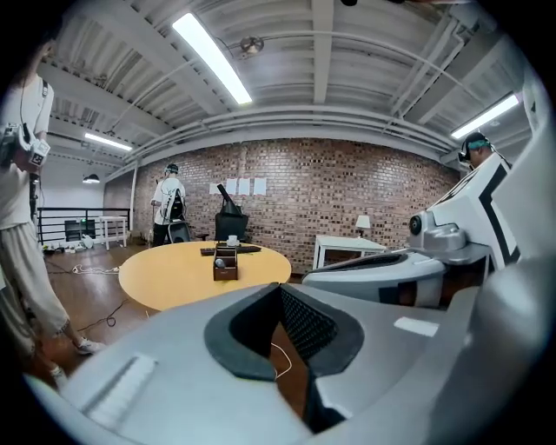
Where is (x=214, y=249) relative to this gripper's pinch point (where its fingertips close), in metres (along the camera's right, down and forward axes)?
(-0.453, 0.152, 0.742)

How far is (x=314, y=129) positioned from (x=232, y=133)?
5.187 ft

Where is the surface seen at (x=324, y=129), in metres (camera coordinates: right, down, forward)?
(0.817, -1.610, 1.959)

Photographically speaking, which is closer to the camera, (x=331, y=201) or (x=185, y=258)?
(x=185, y=258)

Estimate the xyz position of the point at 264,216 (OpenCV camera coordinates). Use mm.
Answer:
(-227, -64, 2203)

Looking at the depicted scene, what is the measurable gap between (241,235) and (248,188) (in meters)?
0.851

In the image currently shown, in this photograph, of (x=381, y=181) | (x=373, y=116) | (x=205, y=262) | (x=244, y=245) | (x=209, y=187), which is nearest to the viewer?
(x=205, y=262)

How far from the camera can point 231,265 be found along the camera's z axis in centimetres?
57.2

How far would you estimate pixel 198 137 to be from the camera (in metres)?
2.430

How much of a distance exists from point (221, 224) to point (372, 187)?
8.182 ft

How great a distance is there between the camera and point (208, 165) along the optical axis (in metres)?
2.398

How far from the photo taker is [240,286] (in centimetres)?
48.9

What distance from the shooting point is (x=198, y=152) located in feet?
8.043

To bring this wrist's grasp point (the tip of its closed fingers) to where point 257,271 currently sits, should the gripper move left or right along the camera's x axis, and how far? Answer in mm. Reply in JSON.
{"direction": "left", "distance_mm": 113}

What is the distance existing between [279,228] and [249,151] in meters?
1.501

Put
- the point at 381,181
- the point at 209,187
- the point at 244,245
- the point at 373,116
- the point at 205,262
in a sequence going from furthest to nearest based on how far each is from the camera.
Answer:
the point at 209,187
the point at 381,181
the point at 373,116
the point at 244,245
the point at 205,262

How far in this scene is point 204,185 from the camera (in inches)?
95.47

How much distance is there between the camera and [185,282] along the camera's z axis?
1.464 ft

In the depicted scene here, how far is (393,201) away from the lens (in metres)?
1.800

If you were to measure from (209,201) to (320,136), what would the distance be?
2.379 m

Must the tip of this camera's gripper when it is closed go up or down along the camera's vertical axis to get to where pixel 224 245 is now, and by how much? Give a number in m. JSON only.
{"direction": "down", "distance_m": 0.157}

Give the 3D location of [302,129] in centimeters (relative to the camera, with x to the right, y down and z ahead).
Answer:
(43.8, -160.5, 202.9)

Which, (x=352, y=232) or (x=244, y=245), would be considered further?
(x=352, y=232)

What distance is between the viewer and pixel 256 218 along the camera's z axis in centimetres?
222.9

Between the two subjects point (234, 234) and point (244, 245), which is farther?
point (234, 234)

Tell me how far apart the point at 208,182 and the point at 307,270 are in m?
2.504

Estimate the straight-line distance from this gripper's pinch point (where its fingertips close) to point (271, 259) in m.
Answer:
0.773
